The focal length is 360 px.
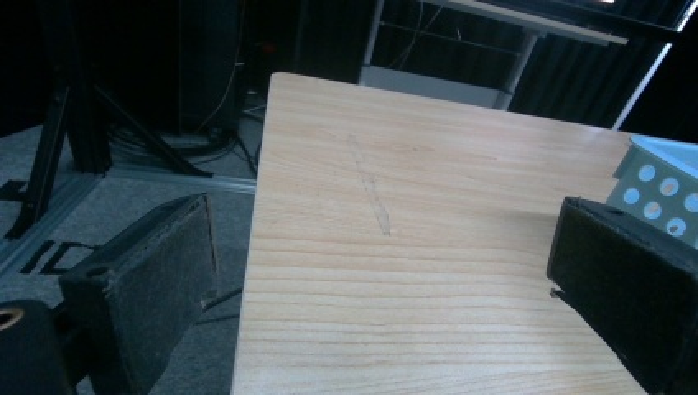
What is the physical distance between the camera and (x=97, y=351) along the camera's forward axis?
0.186 feet

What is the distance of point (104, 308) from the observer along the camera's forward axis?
0.054 m

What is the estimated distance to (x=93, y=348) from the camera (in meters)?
0.057

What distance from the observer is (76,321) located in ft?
0.181
